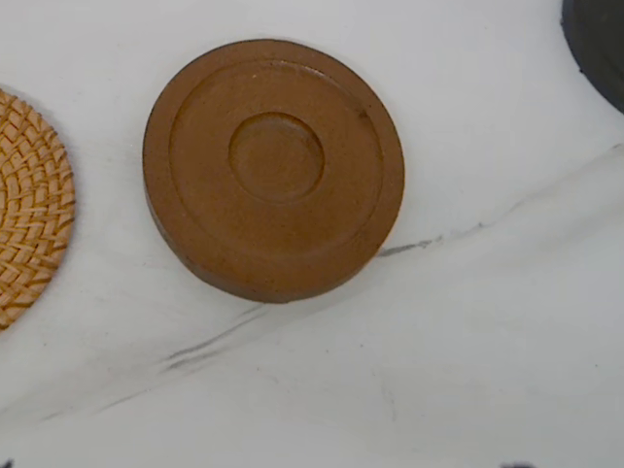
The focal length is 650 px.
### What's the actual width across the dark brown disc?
10.7 cm

